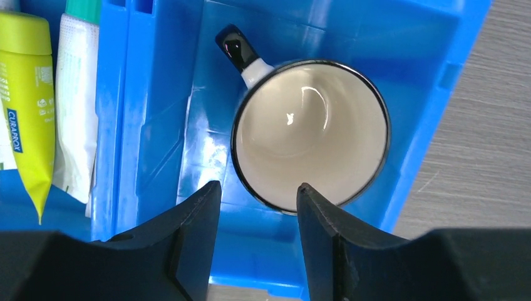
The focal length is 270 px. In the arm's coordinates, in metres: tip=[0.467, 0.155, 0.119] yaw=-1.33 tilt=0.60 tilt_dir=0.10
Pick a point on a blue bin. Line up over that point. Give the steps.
Blue bin: at (404, 40)
Going straight down, the gripper lands at: (256, 184)
Offset right in the image ~ 0.088 m
Offset up in the image ~ 0.078 m
Image right, in the arm's axes = (cos(yaw), sin(yaw)) = (cos(-1.33), sin(-1.33)) = (0.238, -0.971)
Image up, in the arm's axes = (-sin(yaw), cos(yaw)) = (0.971, 0.238)
Move = offset right * image right + offset up * image up = 0.088 * (0.238, -0.971) + 0.078 * (0.971, 0.238) = (0.097, -0.067) m
Target = tip + move = (0.467, 0.155) + (0.097, -0.067) = (0.564, 0.088) m
Distance to move = sqrt(0.097**2 + (-0.067)**2) = 0.118 m
Lined up before moving (within 0.02 m)? 0.118 >= 0.02, so no
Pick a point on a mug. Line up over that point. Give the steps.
Mug: at (310, 138)
Going straight down, the gripper lands at: (256, 184)
Offset right in the image ~ 0.041 m
Offset up in the image ~ 0.017 m
Image right, in the arm's axes = (cos(yaw), sin(yaw)) = (cos(-1.33), sin(-1.33)) = (0.238, -0.971)
Image up, in the arm's axes = (-sin(yaw), cos(yaw)) = (0.971, 0.238)
Move = offset right * image right + offset up * image up = 0.041 * (0.238, -0.971) + 0.017 * (0.971, 0.238) = (0.026, -0.036) m
Target = tip + move = (0.467, 0.155) + (0.026, -0.036) = (0.493, 0.119) m
Distance to move = sqrt(0.026**2 + (-0.036)**2) = 0.044 m
Lined up before moving (within 0.02 m)? 0.044 >= 0.02, so no
